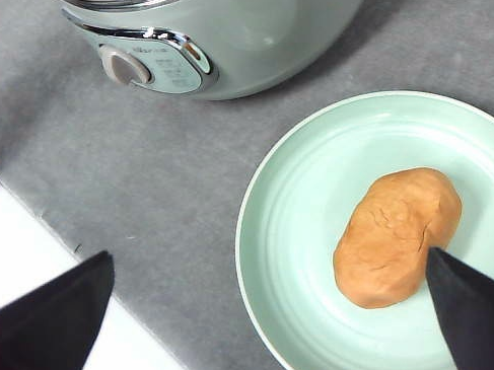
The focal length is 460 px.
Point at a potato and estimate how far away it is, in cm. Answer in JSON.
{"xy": [397, 238], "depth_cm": 24.7}
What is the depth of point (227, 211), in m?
0.356
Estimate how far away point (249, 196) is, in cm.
32.4
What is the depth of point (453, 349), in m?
0.110
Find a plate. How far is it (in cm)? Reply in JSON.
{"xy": [282, 216], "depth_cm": 33.0}
